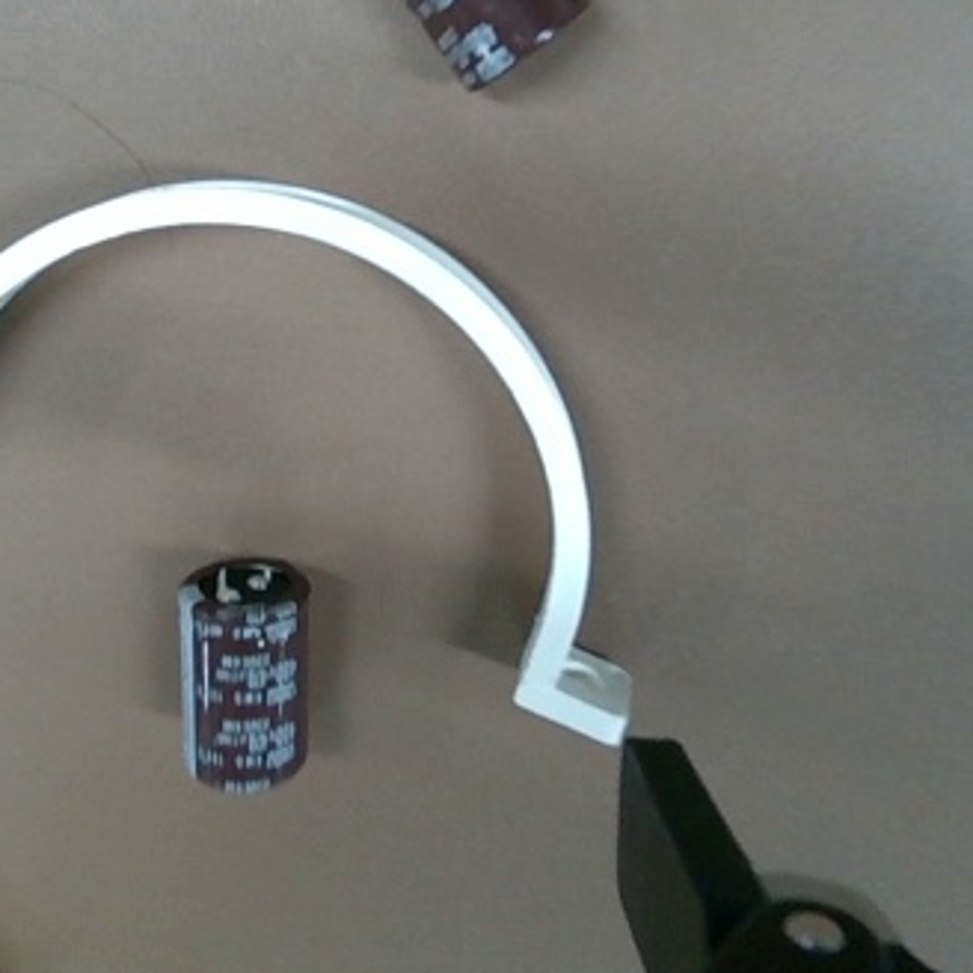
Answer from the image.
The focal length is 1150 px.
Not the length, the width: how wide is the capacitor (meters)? 0.028 m.
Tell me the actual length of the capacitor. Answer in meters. 0.053 m.
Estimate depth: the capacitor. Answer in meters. 0.257 m.
